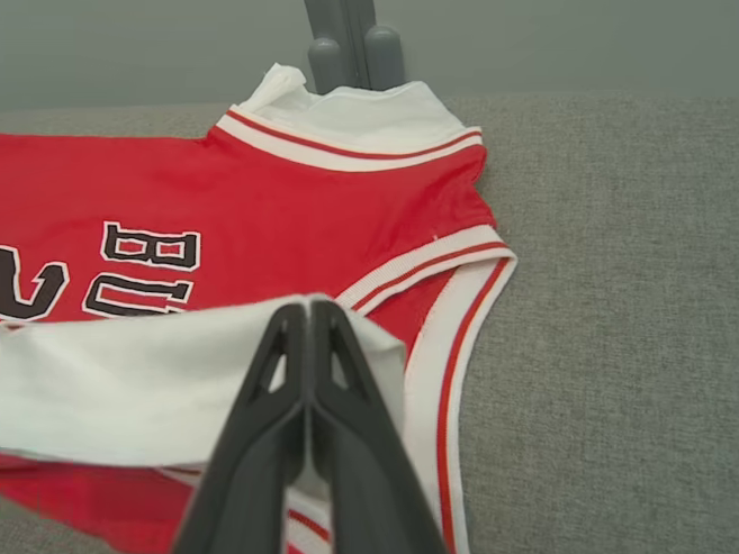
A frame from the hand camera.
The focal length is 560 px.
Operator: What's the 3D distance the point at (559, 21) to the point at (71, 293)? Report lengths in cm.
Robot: around 47.8 centimeters
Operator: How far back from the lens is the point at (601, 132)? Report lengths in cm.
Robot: around 29.1 centimeters
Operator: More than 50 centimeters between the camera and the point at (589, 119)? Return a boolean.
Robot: false
